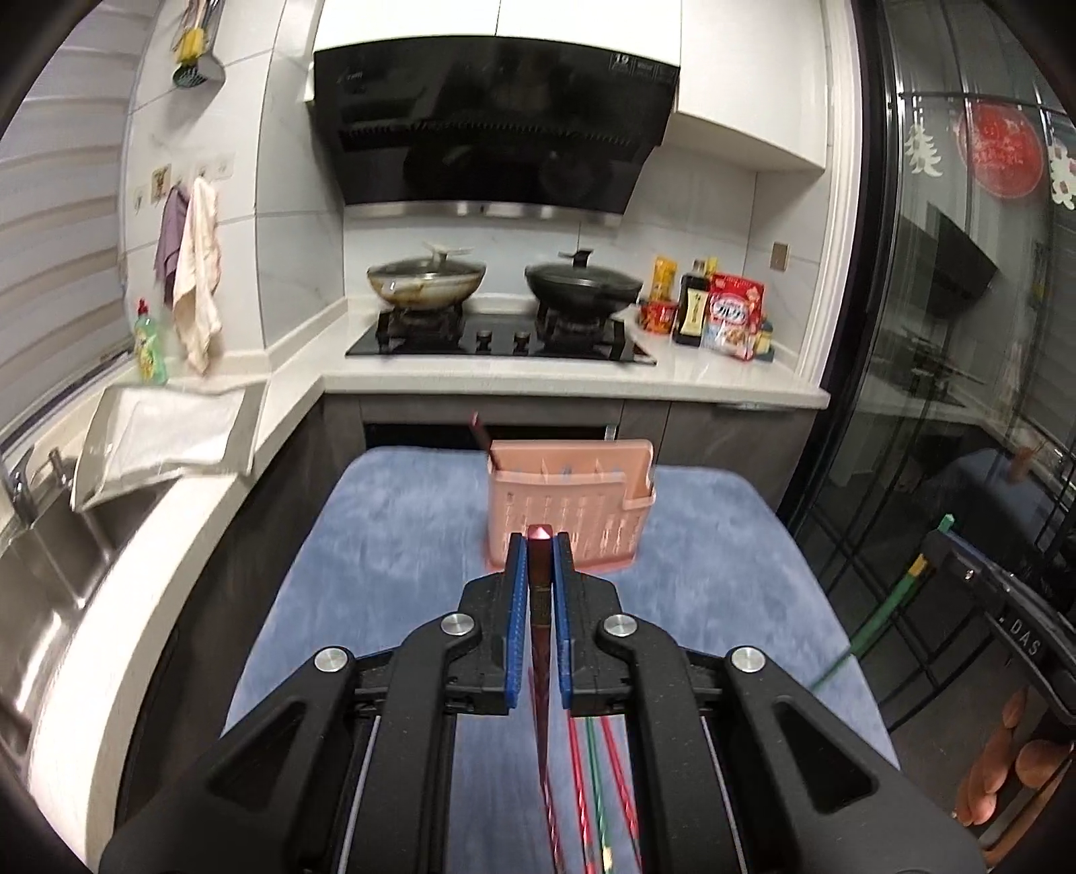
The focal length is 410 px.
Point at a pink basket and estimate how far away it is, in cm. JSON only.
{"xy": [592, 489], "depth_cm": 41.4}
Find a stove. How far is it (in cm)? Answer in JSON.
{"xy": [401, 332], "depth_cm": 101.9}
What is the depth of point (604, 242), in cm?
128.3
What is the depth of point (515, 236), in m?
1.244
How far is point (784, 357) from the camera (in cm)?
116.4
